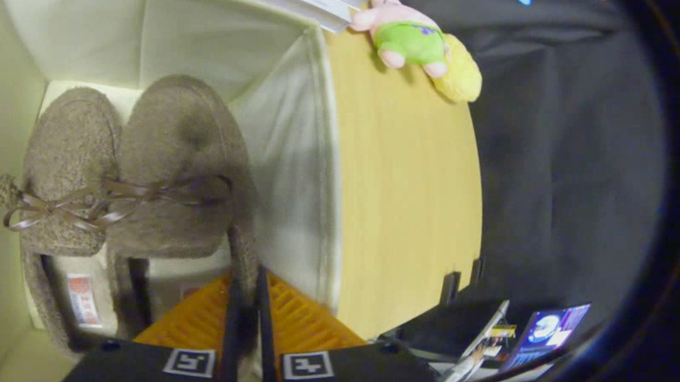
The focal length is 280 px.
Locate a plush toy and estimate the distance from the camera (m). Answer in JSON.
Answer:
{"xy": [416, 46], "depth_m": 0.410}

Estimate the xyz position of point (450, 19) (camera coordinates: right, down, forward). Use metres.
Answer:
(0.425, -0.621, 0.714)

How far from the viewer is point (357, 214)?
1.230 feet

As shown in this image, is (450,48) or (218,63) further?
(450,48)

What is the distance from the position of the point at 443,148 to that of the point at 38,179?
630mm

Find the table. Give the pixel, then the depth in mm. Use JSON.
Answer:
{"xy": [403, 195], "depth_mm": 449}

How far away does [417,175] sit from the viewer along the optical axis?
1.586 feet

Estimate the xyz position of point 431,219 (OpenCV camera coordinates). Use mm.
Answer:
(174, 63, 505)

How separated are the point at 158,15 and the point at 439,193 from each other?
21.16 inches

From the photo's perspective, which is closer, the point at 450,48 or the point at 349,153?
the point at 349,153

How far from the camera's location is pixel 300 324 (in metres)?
0.100

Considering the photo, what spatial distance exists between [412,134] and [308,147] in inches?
15.35

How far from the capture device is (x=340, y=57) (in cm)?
39.4

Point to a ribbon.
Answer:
(114, 199)

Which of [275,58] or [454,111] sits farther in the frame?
[454,111]

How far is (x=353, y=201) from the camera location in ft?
1.218

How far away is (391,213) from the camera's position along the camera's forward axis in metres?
0.422

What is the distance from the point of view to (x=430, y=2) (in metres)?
0.652

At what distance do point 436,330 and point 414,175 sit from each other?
1.074 m

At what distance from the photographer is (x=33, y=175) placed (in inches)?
3.17
